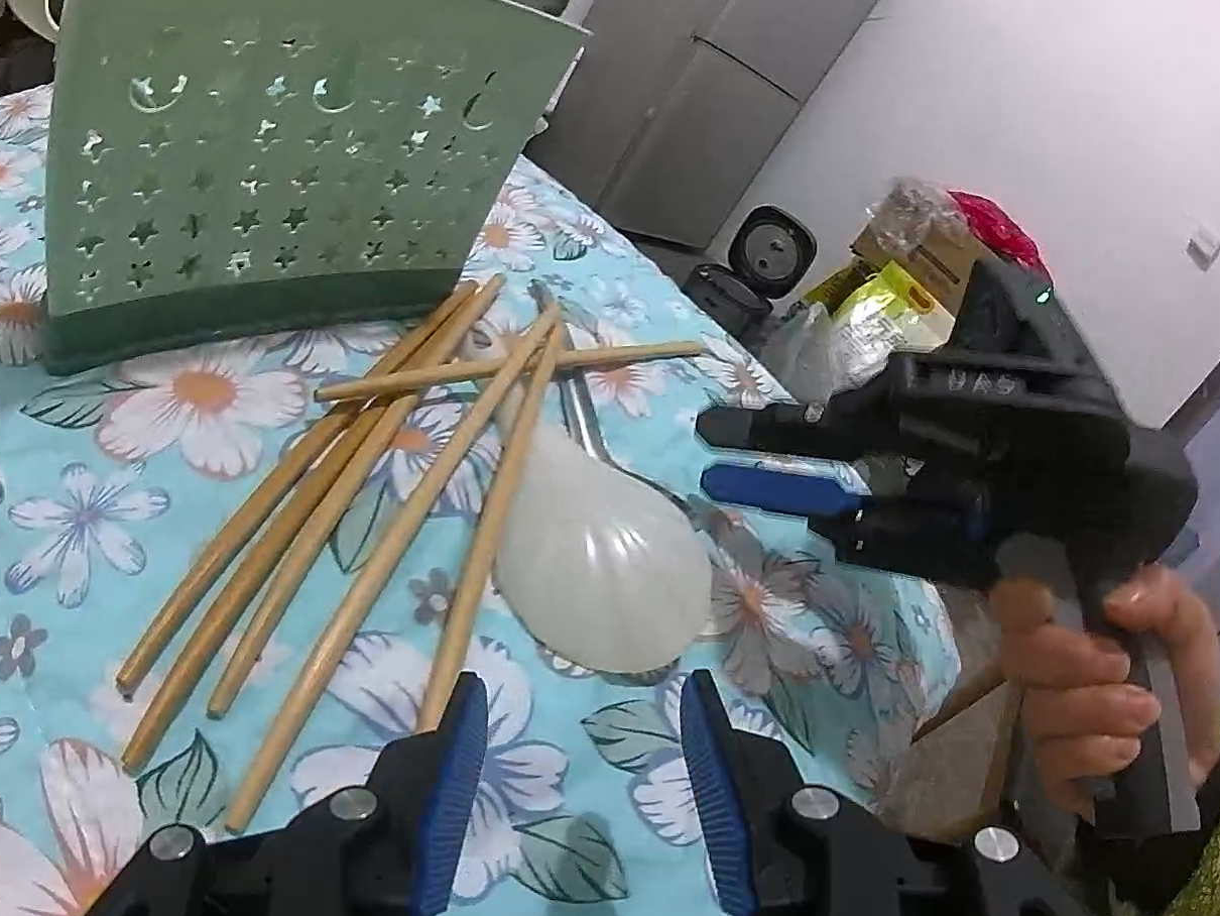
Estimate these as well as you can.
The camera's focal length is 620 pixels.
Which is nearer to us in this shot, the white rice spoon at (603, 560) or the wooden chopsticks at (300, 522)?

The wooden chopsticks.

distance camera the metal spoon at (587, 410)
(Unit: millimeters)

Approximately 256 millimeters.

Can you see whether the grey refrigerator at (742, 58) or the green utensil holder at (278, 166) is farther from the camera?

The grey refrigerator.

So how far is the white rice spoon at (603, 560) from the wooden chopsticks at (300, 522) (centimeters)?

Approximately 8.8 centimeters.

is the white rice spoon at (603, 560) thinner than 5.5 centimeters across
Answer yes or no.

No.

